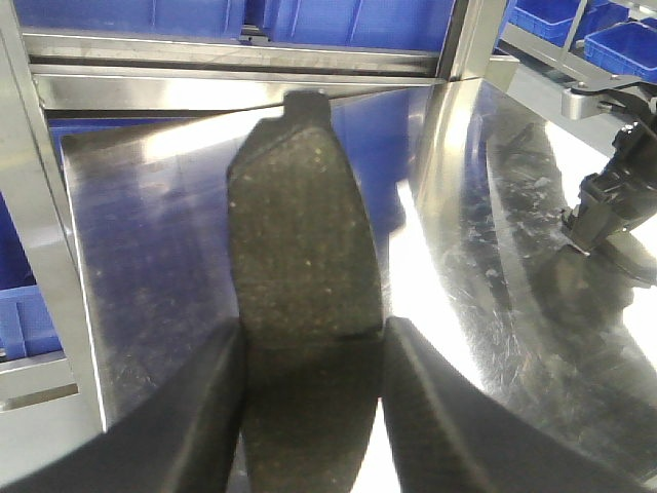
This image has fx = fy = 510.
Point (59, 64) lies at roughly 0.566 meters from the camera.
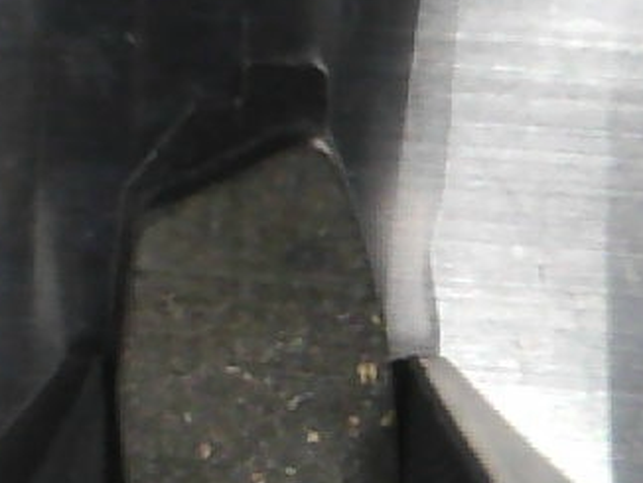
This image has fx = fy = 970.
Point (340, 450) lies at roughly 0.111 meters from the camera.
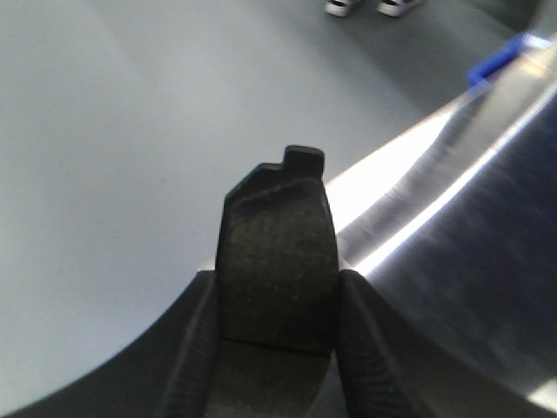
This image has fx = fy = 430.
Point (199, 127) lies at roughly 1.430 meters from the camera.
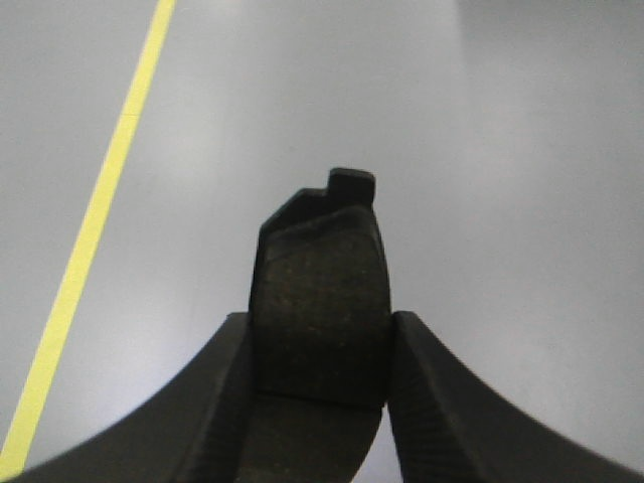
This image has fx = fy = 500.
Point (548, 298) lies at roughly 1.171 meters from the camera.
